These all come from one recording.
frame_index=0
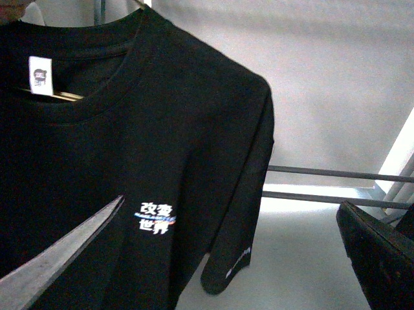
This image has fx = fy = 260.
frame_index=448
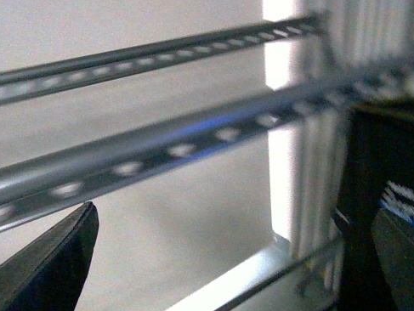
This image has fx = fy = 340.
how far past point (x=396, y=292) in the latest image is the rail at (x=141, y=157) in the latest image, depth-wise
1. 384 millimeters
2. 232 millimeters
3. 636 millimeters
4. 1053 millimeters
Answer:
2. 232 millimeters
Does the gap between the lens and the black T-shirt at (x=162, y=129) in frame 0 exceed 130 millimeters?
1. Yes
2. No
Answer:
1. Yes
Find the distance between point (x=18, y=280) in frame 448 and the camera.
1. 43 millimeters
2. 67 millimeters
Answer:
2. 67 millimeters
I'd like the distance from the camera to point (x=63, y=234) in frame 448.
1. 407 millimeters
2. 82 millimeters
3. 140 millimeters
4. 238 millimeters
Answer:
2. 82 millimeters
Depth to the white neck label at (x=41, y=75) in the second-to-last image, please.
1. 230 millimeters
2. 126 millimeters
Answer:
1. 230 millimeters
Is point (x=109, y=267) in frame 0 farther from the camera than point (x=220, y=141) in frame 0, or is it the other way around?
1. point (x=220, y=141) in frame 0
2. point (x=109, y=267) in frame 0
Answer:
1. point (x=220, y=141) in frame 0
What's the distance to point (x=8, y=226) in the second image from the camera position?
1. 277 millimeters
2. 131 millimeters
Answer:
1. 277 millimeters
